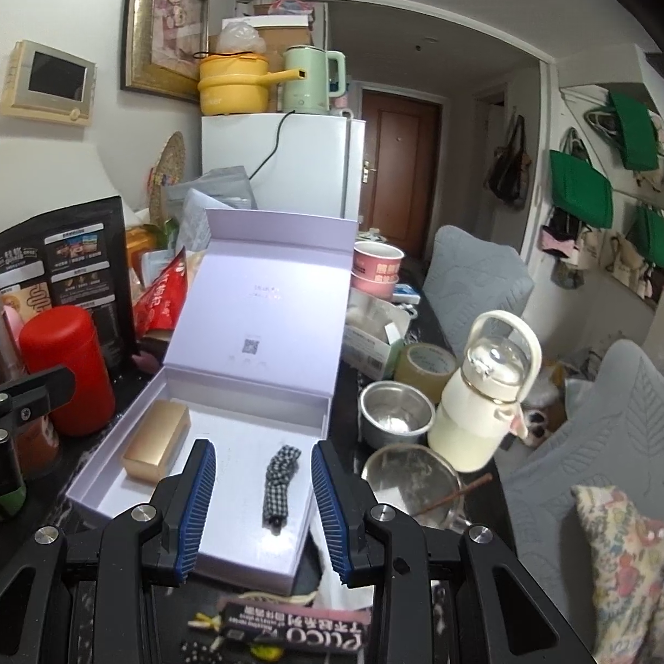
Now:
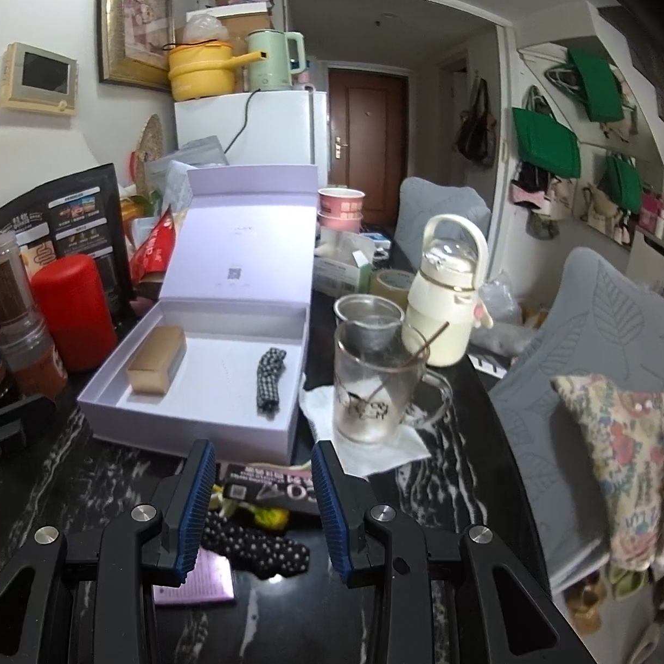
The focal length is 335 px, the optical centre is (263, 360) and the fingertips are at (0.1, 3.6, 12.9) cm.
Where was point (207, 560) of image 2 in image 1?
out of view
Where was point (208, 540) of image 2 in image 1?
out of view
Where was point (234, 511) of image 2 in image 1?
[228, 638]
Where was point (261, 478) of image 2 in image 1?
[261, 622]
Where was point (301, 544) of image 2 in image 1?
out of view
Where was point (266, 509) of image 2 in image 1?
[263, 646]
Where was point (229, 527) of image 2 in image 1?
out of view
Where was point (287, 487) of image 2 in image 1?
[287, 631]
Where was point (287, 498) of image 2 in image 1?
[286, 642]
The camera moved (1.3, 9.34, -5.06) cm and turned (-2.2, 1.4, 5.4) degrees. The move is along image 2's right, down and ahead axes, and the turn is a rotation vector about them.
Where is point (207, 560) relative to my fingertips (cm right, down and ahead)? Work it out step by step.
In image 1: out of view, so can't triangulate
Depth by eye: about 22.0 cm
Right of the camera: about -4.2 cm
Down from the camera: about 15.2 cm
Offset = (right, down, depth) - fingertips = (-4.2, 15.2, 22.0) - (0.1, 3.6, 12.9) = (-4.3, 11.6, 9.1) cm
Would closing now pinch that exact spot? no
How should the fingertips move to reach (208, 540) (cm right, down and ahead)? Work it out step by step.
In image 1: out of view, so can't triangulate
Depth by eye: about 22.4 cm
Right of the camera: about -4.1 cm
Down from the camera: about 13.6 cm
Offset = (right, down, depth) - fingertips = (-4.1, 13.6, 22.4) - (0.1, 3.6, 12.9) = (-4.2, 10.0, 9.5) cm
Would closing now pinch that exact spot? no
